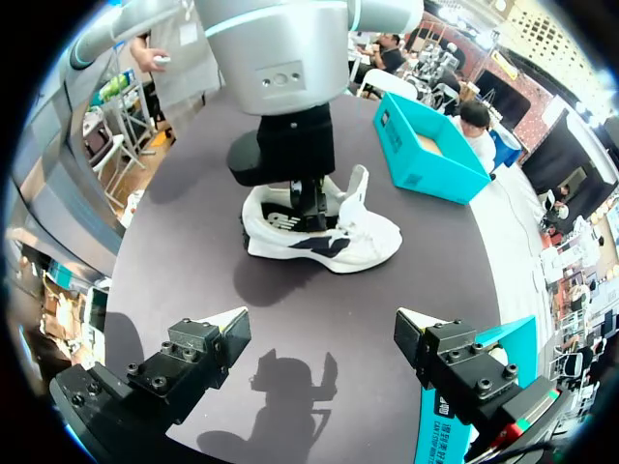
closer to camera (the surface at <465, 134> vs the surface at <438, 239>) = The surface at <438, 239>
the surface at <430, 262> camera distance = 42.3 centimeters
3D dist the surface at <240, 114> to the surface at <484, 337> = 96.5 centimeters
the surface at <484, 337> z distance from camera = 34.3 centimeters
the surface at <304, 91> range from camera = 10.2 centimeters
distance camera to the surface at <240, 114> = 54.4 centimeters
the surface at <358, 325> range from camera = 32.8 centimeters
measured distance the surface at <358, 325> to the surface at <465, 134> = 148.2 centimeters
